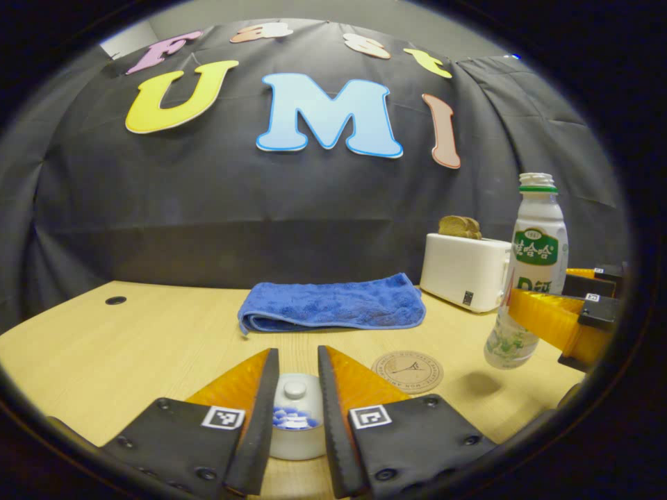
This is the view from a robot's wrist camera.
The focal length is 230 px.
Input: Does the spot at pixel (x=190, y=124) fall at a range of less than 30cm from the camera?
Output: No
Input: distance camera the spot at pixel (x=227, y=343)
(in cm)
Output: Its depth is about 28cm.
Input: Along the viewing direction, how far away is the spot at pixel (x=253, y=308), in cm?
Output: It's about 33cm away.
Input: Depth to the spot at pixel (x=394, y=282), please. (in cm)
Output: It's 50cm away.
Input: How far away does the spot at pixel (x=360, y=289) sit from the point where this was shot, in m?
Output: The spot at pixel (x=360, y=289) sits about 0.49m away.
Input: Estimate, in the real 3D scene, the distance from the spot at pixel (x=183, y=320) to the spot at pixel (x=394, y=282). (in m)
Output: Approximately 0.46m.
